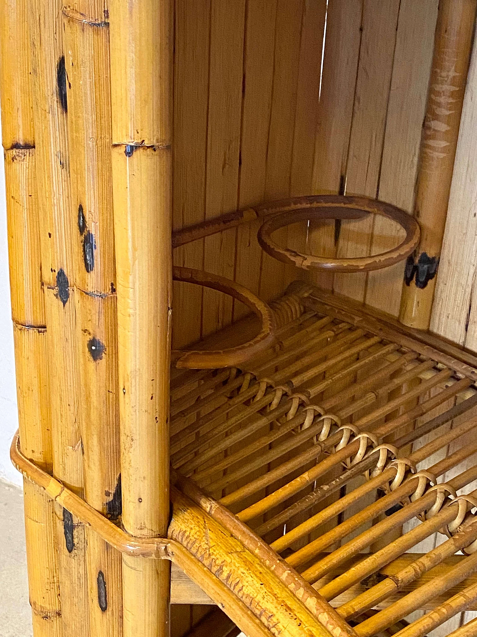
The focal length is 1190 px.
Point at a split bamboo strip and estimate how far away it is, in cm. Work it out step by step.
Pixel: (95, 294)
Endpoints: (86, 0), (108, 633)
Size in the image = sqrt((108 - 86)^2 + (633 - 0)^2) = 633 px
Real size: about 32.4 cm
Distance = focal length * real size / size in the image = 1190 * 32.4 / 633 = 60.9 cm
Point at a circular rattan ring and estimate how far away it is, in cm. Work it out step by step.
Pixel: (334, 211)
Endpoints: (261, 225), (419, 236)
Size in the image = sqrt((419 - 261)^2 + (236 - 225)^2) = 158 px
Real size: about 10.6 cm
Distance = focal length * real size / size in the image = 1190 * 10.6 / 158 = 79.8 cm
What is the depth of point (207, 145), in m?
0.751
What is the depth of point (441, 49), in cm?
74.6
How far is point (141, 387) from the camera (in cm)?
59.8
